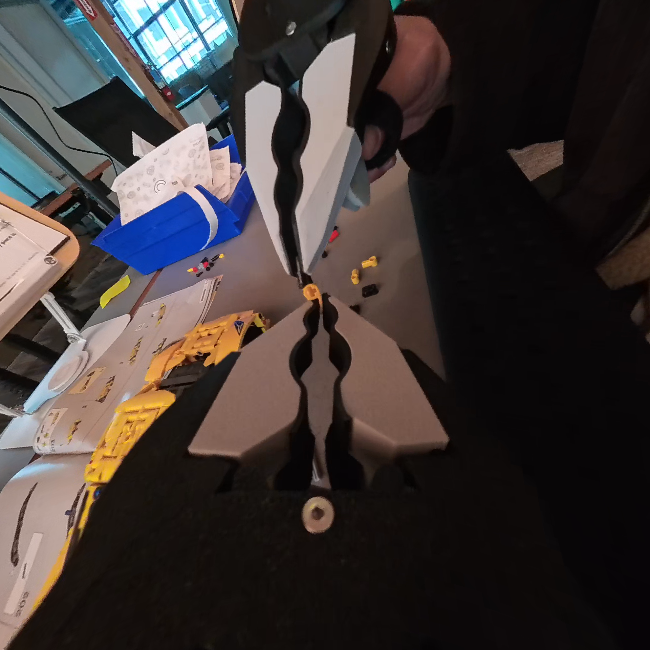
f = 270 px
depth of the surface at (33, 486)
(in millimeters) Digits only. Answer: 287
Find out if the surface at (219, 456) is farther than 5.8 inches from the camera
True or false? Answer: false
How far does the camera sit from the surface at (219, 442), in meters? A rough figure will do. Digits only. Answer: 0.07
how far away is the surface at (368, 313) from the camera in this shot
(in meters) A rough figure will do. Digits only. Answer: 0.25
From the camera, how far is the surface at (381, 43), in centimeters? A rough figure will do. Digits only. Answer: 11
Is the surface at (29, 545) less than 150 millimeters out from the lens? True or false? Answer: false
